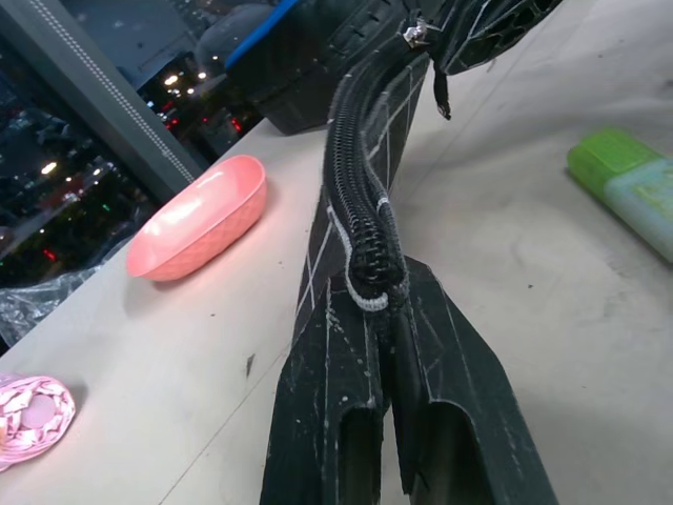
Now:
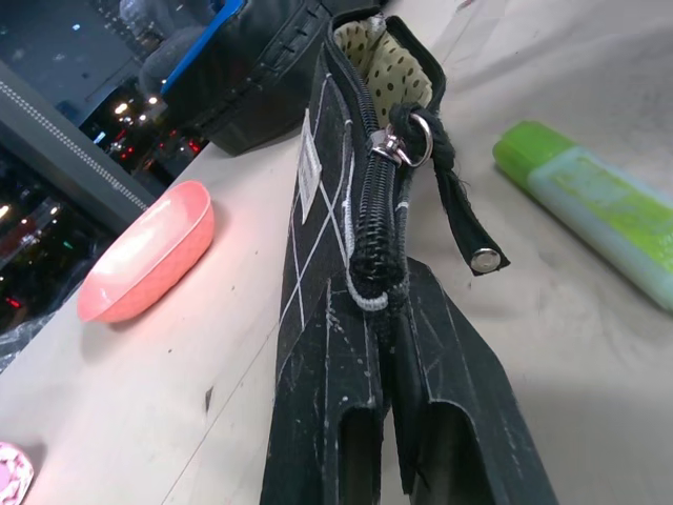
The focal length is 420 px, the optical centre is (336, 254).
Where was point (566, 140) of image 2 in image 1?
[651, 152]
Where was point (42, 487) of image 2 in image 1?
[81, 426]
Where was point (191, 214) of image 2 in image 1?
[242, 187]
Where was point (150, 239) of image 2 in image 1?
[199, 206]
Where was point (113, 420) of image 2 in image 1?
[152, 373]
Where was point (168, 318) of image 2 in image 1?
[212, 284]
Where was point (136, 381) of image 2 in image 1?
[177, 339]
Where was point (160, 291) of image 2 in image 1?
[206, 258]
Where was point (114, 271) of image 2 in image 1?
[162, 233]
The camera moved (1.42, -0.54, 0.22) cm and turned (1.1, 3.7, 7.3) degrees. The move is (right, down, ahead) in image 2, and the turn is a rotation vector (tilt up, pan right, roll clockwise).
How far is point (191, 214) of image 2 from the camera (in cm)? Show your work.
In image 1: (242, 187)
Lens distortion: small
Corrected for the turn = (242, 187) rotated by (-1.1, -3.7, -7.3) degrees = (206, 209)
Shift in x = 206 − 191 = 15 px
Pixels from centre = 206 − 336 = -130 px
Depth = (focal length × move right − pixels from centre × move ahead) / shift = (420 × 1.42 − (-130) × 0.22) / 15 = (596.4 − (-28.6)) / 15 = 625 / 15 = 41.7 cm
